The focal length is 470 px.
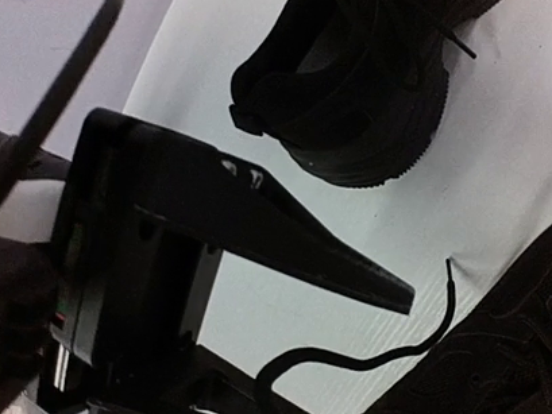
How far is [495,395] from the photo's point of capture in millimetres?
152

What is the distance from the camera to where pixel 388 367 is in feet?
0.91

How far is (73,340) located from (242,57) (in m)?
0.35

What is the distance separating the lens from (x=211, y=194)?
0.387 ft

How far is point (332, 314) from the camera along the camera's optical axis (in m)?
0.32

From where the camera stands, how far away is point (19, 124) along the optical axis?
54.9cm

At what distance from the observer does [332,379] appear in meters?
0.31

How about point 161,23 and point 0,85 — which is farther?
point 161,23

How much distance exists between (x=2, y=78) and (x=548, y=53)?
0.57 meters

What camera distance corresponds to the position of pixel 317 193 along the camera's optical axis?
338 mm

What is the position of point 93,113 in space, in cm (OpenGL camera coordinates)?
(-5.3, 2.7, -12.7)

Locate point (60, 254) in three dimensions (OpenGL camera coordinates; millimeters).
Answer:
(-64, -13, -128)

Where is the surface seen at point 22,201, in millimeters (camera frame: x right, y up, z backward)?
(-85, 3, -141)

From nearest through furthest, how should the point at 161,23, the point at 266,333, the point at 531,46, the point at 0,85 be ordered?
the point at 531,46 → the point at 266,333 → the point at 0,85 → the point at 161,23

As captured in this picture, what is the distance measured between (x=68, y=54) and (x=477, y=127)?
50.1 cm

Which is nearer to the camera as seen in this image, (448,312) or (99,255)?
(99,255)

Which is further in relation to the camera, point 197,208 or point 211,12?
point 211,12

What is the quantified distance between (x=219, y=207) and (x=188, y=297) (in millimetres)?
59

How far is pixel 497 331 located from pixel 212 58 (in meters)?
0.39

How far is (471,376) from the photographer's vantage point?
16.2 centimetres

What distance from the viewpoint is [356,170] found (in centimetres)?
26.6

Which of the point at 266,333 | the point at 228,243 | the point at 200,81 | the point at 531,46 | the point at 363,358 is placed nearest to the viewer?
the point at 228,243

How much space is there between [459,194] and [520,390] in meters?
0.14
